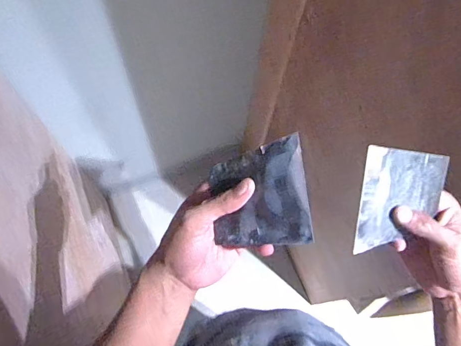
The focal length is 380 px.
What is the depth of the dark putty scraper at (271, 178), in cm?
35.4
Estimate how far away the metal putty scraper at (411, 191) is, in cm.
38.7
